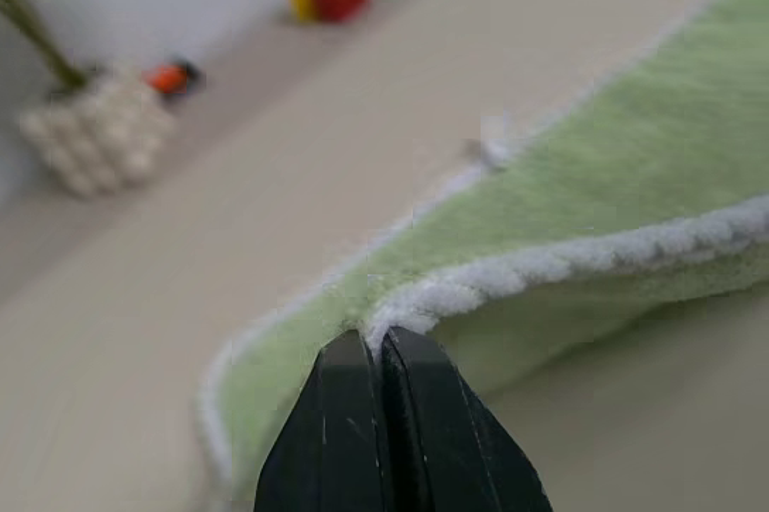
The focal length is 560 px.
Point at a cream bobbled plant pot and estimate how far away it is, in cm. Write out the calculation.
Position in the image: (101, 135)
Edge pixels: (49, 164), (163, 108)
Apparent span = sqrt((163 - 49)**2 + (164 - 108)**2) = 127 px
Real span ~ 10.3 cm
Depth = focal length * real span / apparent span = 560 * 10.3 / 127 = 45.4 cm
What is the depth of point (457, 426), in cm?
6.9
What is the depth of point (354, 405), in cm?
7.2
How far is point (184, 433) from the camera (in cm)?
24.4
